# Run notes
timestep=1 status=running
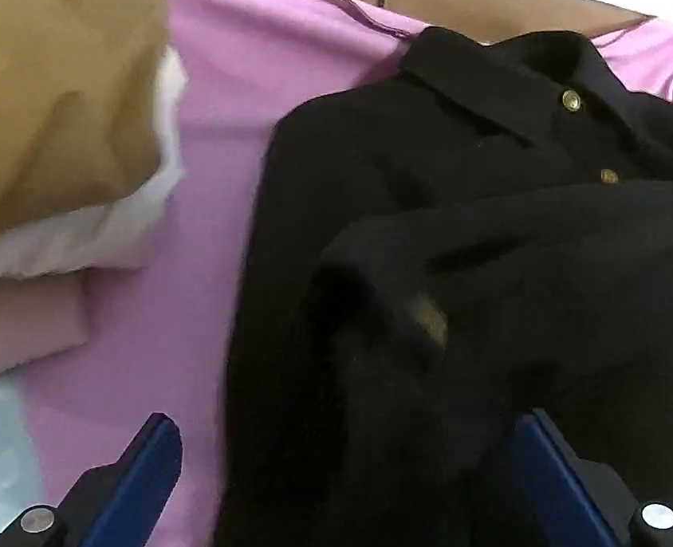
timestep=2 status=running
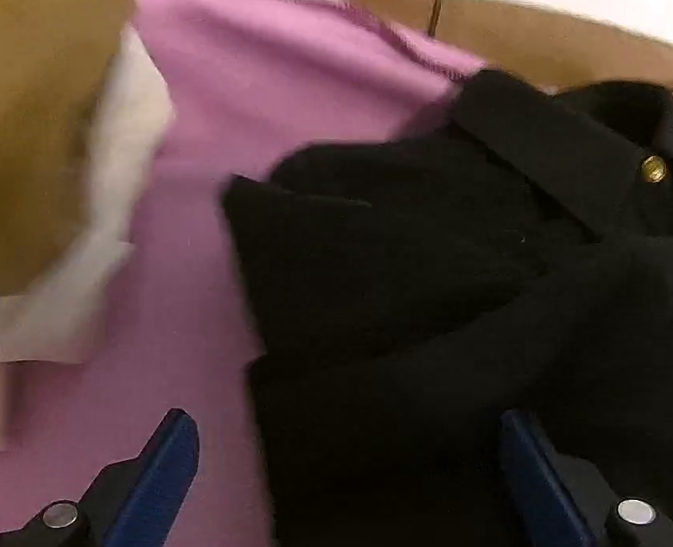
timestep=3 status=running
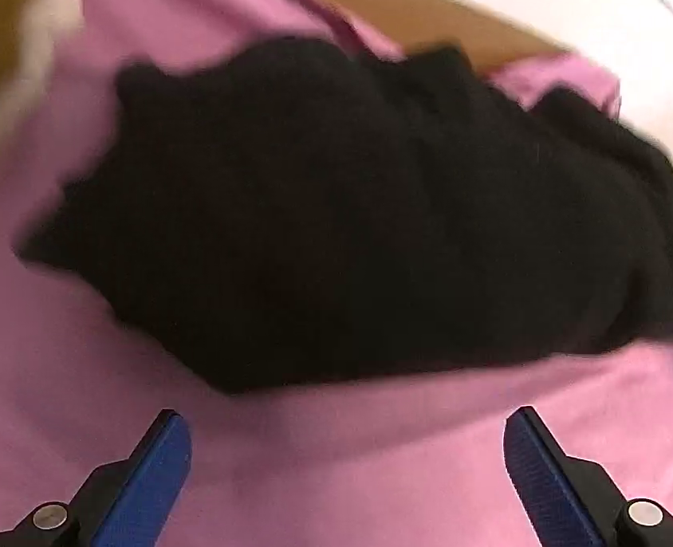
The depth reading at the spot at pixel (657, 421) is 22.5 centimeters.
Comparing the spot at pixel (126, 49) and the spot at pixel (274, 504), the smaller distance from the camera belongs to the spot at pixel (274, 504).
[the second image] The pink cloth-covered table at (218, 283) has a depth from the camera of 18.5 centimeters.
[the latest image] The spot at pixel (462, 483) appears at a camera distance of 16.6 centimeters.
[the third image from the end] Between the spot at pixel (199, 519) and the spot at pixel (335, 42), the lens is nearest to the spot at pixel (199, 519).
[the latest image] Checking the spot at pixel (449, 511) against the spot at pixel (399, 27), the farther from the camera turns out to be the spot at pixel (399, 27).
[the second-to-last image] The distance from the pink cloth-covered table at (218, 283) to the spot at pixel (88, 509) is 11.6 centimeters.
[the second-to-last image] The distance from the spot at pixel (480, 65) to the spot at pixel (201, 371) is 24.9 centimeters.
